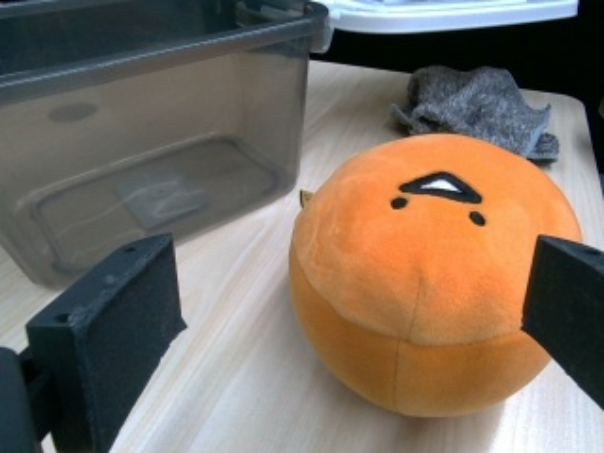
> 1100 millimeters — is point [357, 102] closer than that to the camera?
Yes
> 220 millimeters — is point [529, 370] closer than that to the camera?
Yes
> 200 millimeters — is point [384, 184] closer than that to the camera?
Yes
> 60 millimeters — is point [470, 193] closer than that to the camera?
No
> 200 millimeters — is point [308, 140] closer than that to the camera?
No
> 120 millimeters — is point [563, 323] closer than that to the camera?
Yes
